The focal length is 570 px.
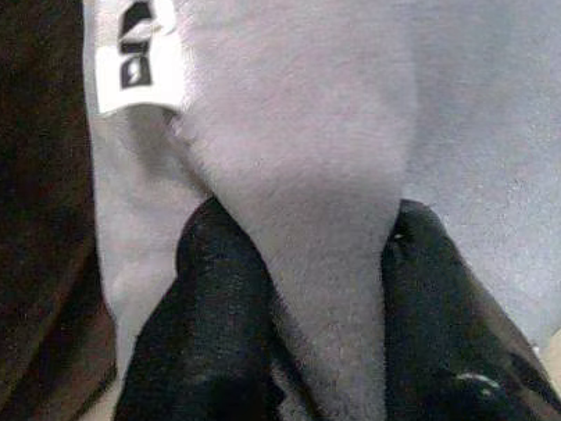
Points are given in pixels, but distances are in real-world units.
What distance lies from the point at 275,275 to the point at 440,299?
0.066 ft

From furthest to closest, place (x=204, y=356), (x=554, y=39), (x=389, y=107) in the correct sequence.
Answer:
(x=554, y=39) > (x=389, y=107) > (x=204, y=356)

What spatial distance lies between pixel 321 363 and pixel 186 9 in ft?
0.174

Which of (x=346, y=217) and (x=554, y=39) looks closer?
(x=346, y=217)

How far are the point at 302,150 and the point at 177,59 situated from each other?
0.023m

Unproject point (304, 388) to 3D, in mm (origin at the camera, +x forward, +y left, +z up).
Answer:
(71, -3, -22)

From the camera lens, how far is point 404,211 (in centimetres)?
7.9

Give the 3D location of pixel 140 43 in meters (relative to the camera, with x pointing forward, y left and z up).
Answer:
(0.084, 0.021, 0.025)

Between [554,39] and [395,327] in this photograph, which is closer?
[395,327]

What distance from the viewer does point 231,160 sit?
3.01 inches

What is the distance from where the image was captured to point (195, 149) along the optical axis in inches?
3.10

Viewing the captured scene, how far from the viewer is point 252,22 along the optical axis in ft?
0.267

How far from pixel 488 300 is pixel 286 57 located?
42 millimetres

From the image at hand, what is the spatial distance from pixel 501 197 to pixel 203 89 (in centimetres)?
6.7

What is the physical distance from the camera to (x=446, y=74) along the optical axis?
10.0cm

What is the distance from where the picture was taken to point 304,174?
75mm

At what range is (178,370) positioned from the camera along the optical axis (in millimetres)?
63

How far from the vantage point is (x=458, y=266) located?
7.2cm

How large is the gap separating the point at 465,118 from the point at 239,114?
49mm

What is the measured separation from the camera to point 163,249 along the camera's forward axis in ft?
0.328

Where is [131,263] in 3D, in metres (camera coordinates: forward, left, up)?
(0.109, 0.029, -0.010)

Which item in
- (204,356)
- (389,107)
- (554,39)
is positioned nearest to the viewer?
(204,356)

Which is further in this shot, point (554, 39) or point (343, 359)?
point (554, 39)
